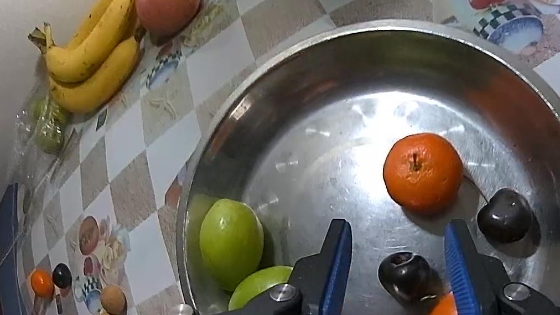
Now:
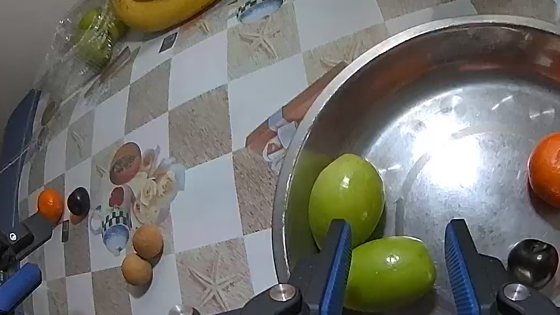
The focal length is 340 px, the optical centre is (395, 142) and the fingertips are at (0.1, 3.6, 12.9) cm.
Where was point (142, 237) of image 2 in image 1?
[106, 297]
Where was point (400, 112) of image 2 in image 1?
[271, 145]
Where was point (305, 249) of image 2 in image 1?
[213, 289]
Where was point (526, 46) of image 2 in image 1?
[377, 50]
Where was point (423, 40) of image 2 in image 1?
[275, 71]
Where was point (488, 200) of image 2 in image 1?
[359, 216]
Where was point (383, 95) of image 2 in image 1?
[252, 133]
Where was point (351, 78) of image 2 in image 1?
[219, 125]
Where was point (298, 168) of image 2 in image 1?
[191, 218]
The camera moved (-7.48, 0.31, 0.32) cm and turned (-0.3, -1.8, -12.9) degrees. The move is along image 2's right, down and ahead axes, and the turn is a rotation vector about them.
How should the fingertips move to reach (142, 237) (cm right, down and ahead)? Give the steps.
Match in image 1: (106, 297)
Lens distortion: too large to triangulate
Depth ≈ 18.6 cm
Right of the camera ≈ -18.1 cm
Down from the camera ≈ 6.8 cm
Offset = (right, down, depth) - fingertips = (-18.1, 6.8, 18.6) - (0.1, 3.6, 12.9) = (-18.2, 3.2, 5.7) cm
If I closed now, would that point be between the fingertips? no
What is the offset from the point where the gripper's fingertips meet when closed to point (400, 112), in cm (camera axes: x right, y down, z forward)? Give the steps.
Match in image 1: (271, 145)
Lens distortion: small
With the camera's turn undone = (271, 145) rotated by (0.3, 1.8, 12.9) degrees = (285, 117)
Parallax in x = 285 - 400 = -115 px
Pixels from centre = 285 - 395 = -110 px
Depth = (focal length × move right - pixels from centre × move ahead) / parallax = (340 × (-7.48) - (-110) × 0.32) / (-115) = (-2543.2 - (-35.2)) / (-115) = -2508 / (-115) = 21.8 cm
Right of the camera = (x - centre x) × depth / focal length = (400 - 395) × 21.8 / 340 = 0.3 cm
Down from the camera = (y - centre y) × depth / focal length = (112 - 142) × 21.8 / 340 = -1.9 cm
Offset = (right, down, depth) - fingertips = (0.3, -1.9, 21.8) - (0.1, 3.6, 12.9) = (0.2, -5.5, 8.9) cm
If I closed now, would that point be between the fingertips? no
